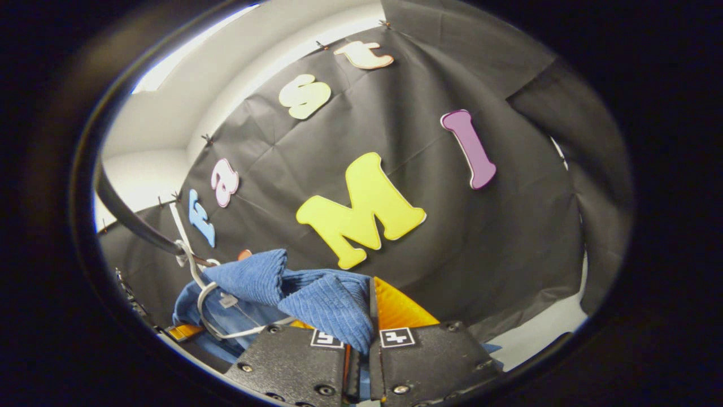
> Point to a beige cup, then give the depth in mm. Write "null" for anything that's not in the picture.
null
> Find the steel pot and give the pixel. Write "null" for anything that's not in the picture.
null
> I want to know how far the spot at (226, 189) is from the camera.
The spot at (226, 189) sits about 629 millimeters away.
